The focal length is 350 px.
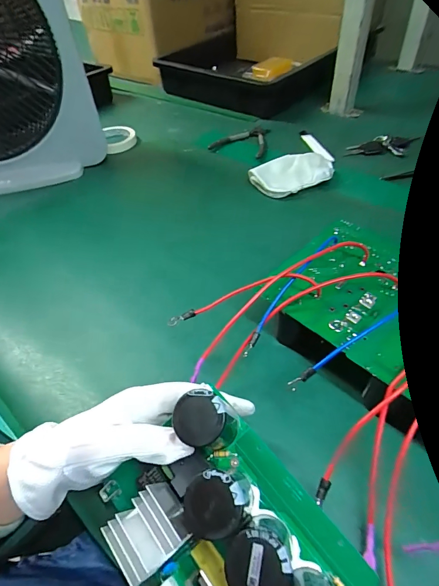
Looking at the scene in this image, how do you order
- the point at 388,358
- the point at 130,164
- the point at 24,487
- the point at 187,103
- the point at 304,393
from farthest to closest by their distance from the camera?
the point at 187,103 → the point at 130,164 → the point at 304,393 → the point at 388,358 → the point at 24,487

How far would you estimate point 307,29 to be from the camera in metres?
0.97

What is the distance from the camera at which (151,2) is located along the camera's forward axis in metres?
0.83

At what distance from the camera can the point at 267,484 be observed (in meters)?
0.24

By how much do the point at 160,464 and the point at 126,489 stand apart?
0.05 m

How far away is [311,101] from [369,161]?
259mm

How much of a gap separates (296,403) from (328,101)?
71.1cm

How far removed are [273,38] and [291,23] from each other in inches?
4.29

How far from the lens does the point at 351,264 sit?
0.37 meters

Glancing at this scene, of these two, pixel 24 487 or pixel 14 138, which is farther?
pixel 14 138

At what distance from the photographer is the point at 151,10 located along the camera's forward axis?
85.8 cm

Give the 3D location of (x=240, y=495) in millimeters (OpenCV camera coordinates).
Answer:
(12, 114, 196)

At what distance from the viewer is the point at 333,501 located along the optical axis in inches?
10.64

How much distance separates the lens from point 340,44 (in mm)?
676

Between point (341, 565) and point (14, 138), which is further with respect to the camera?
point (14, 138)

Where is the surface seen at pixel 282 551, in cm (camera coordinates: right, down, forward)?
(3.2, 13.4, 18.0)

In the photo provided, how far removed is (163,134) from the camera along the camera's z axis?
0.75 metres

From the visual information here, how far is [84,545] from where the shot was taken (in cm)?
42.1

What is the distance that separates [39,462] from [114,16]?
107.3 cm

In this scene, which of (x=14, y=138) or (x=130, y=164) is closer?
(x=14, y=138)

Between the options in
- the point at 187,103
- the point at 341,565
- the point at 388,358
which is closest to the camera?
the point at 341,565

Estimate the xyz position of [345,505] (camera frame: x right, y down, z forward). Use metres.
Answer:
(0.097, 0.164, 0.267)

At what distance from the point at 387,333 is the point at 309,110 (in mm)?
667
